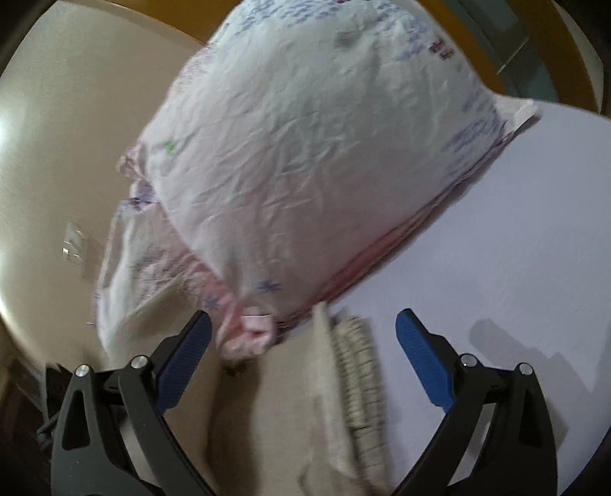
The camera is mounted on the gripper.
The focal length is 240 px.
In this image, the depth of the surface at 423,342 is roughly 8.2 centimeters.
The sheet at 497,236 appears at a camera distance of 15.2 centimeters.
The range from the camera to the surface at 424,218 is 22.3 centimeters.
The photo places the surface at 285,339 at a depth of 29.5 centimeters.
The distance from the camera to the surface at 289,346 is 28.1 centimeters.
The photo places the surface at 237,178 at a depth of 19.4 centimeters.
